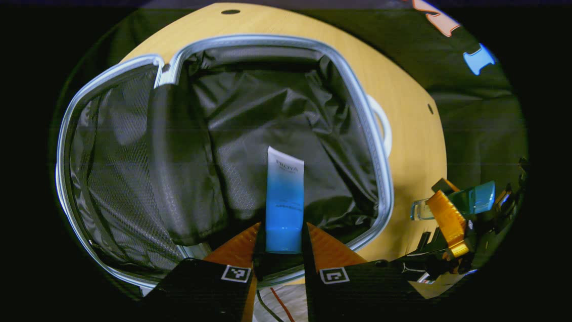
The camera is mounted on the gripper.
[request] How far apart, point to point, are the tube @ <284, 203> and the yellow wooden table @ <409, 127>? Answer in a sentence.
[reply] I'd say 16.8in.
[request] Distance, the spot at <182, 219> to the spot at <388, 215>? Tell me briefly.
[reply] Approximately 8.9in.
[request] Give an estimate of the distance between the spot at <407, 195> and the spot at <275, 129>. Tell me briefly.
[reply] Looks like 15.2in.
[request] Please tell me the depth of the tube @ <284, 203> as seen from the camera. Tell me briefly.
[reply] Somewhere near 5.6in.
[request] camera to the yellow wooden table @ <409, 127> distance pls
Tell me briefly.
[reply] Around 13.6in.
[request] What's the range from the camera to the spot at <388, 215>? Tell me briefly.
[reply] Roughly 6.6in from the viewpoint.
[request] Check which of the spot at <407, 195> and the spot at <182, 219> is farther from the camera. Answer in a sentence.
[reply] I'd go with the spot at <407, 195>.
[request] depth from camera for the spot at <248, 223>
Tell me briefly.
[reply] Somewhere near 6.6in.
